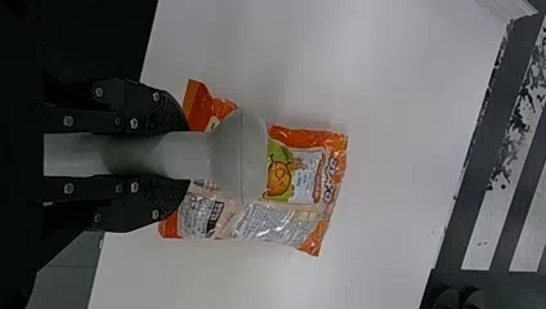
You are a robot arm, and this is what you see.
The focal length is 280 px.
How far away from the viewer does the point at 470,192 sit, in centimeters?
~192.0 centimeters

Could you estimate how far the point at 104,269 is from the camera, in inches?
~11.7 inches

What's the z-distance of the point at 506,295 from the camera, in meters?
~2.444 meters

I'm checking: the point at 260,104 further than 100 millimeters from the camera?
yes

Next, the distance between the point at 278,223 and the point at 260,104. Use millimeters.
~144 millimeters

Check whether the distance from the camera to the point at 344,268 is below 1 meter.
yes

